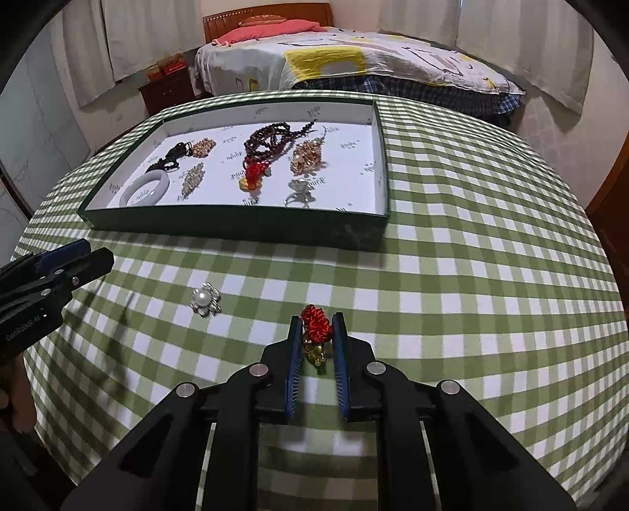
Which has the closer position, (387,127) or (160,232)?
(160,232)

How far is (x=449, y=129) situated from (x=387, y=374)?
378mm

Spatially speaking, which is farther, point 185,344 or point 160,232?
point 160,232

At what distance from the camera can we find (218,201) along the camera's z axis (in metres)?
0.197

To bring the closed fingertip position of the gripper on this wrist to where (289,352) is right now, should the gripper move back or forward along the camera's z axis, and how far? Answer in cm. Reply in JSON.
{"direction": "back", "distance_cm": 4.2}

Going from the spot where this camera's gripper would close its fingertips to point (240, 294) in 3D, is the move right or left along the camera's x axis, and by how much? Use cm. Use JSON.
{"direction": "left", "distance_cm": 5.0}

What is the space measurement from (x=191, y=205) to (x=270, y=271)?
0.072 m

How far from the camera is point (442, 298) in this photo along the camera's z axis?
14.2cm

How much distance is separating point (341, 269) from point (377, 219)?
4.2 centimetres

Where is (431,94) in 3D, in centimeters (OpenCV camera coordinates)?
(39.8, -58.9, 61.7)

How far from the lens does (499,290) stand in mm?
141

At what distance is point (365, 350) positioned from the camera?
8.8cm

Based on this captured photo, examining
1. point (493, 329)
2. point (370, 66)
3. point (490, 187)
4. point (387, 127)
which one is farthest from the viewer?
point (370, 66)

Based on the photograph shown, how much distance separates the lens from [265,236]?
165 millimetres

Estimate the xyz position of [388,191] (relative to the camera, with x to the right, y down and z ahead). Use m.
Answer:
(0.045, -0.046, 0.146)

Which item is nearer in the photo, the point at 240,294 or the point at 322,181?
the point at 240,294

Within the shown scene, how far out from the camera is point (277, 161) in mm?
227

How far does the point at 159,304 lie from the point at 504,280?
259mm

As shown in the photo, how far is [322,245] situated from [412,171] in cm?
13.1

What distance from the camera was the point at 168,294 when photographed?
15.0 centimetres

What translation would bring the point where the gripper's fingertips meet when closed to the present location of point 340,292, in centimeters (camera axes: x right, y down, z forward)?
(1.3, -1.8, 1.9)

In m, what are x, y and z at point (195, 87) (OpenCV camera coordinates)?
(-1.095, -1.581, 1.525)

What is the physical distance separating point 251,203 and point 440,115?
0.403 m

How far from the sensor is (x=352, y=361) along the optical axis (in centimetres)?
8.2

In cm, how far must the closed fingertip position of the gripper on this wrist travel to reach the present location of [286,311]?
2.5

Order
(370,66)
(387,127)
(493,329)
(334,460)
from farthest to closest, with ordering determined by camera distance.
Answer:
(370,66), (387,127), (493,329), (334,460)

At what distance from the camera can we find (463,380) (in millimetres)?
111
